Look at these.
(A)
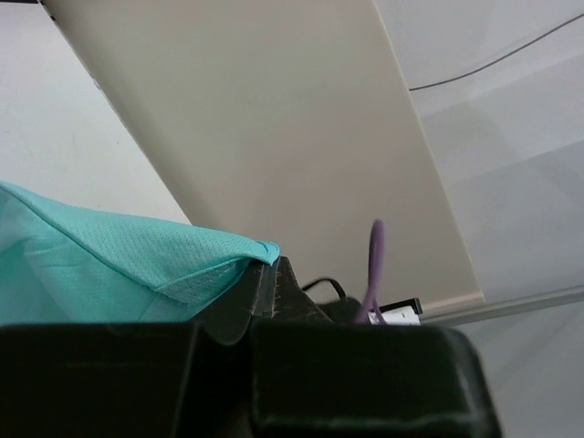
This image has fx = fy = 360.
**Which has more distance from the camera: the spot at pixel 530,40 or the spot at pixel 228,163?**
spot at pixel 530,40

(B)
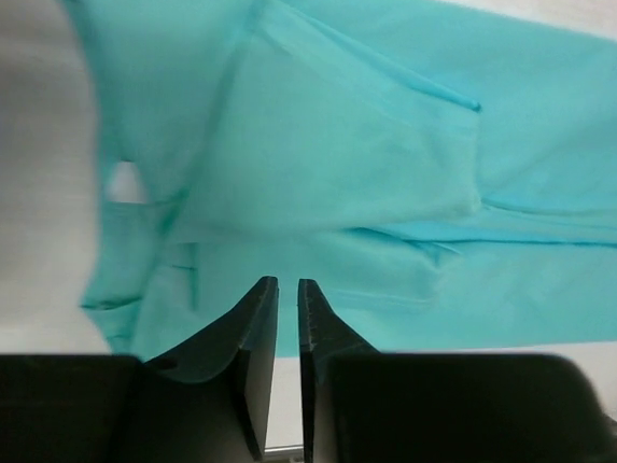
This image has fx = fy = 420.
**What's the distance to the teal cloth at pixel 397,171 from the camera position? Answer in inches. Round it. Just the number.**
9

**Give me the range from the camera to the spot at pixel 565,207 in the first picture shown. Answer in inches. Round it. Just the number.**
37

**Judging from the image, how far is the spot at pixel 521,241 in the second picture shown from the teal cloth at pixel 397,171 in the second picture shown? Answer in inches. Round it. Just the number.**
5

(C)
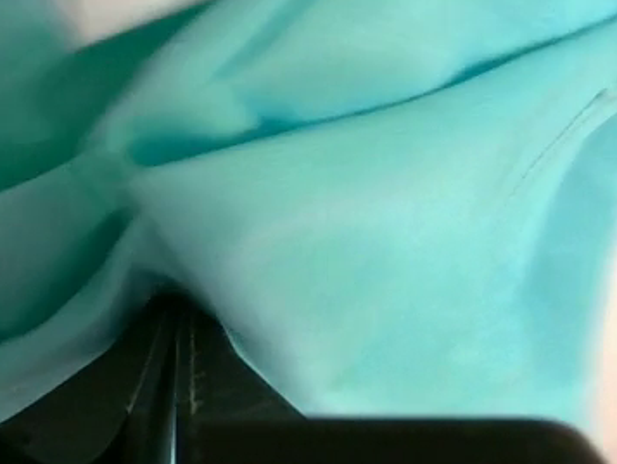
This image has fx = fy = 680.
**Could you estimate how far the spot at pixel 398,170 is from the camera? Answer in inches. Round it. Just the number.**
6

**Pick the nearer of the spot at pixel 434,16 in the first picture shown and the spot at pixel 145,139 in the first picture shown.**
spot at pixel 145,139 in the first picture shown

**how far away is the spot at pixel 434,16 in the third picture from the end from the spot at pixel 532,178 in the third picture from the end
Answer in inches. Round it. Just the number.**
21

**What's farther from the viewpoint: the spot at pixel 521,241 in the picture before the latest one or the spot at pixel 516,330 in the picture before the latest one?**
spot at pixel 516,330 in the picture before the latest one

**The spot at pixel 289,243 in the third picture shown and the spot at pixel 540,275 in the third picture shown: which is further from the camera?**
spot at pixel 540,275 in the third picture shown

